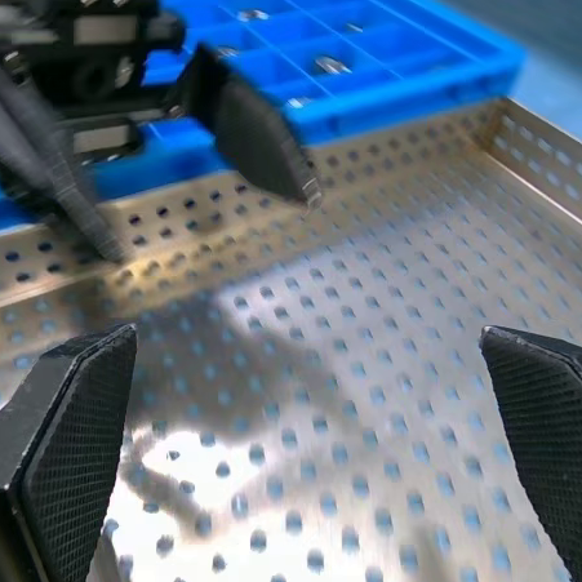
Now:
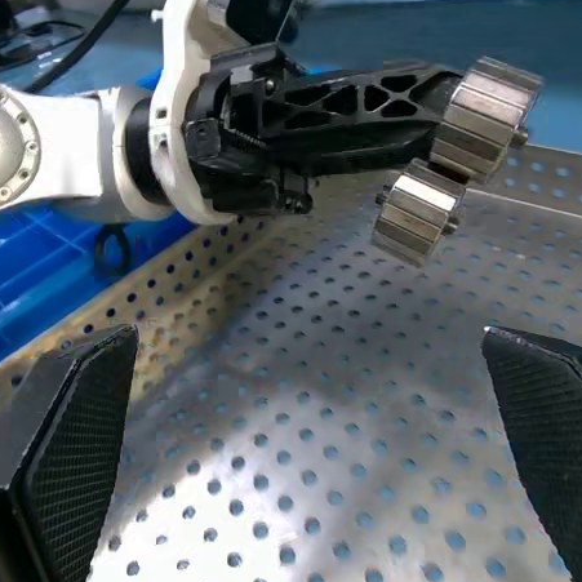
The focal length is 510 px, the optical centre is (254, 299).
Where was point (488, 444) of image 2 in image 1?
[497, 507]
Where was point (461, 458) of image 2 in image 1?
[464, 510]
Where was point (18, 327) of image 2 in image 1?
hidden
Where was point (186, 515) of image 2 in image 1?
[166, 451]
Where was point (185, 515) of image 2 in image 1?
[165, 451]
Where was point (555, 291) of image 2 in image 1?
out of view
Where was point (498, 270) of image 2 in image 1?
[579, 326]
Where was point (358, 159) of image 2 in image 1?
moved
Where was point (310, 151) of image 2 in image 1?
moved
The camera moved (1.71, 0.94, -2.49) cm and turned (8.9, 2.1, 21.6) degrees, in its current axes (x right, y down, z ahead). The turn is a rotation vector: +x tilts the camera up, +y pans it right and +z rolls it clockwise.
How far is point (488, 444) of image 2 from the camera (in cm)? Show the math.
Match in image 1: (497, 507)
Lens distortion: small
With the camera's turn undone = (497, 507) rotated by (-8.9, -2.1, -21.6) degrees = (566, 490)
Parallax in x = 566 - 488 = 78 px
Pixels from centre = 566 - 254 = 312 px
Depth = (focal length × move right - pixels from centre × move ahead) / parallax = (510 × 1.71 - 312 × (-2.49)) / 78 = (872.1 - (-776.88)) / 78 = 1648.98 / 78 = 21.1 cm
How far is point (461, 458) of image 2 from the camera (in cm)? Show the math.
Match in image 1: (464, 510)
Lens distortion: small
With the camera's turn undone = (464, 510) rotated by (-8.9, -2.1, -21.6) degrees = (537, 506)
Parallax in x = 537 - 461 = 76 px
Pixels from centre = 537 - 254 = 283 px
Depth = (focal length × move right - pixels from centre × move ahead) / parallax = (510 × 1.71 - 283 × (-2.49)) / 76 = (872.1 - (-704.67)) / 76 = 1576.77 / 76 = 20.7 cm
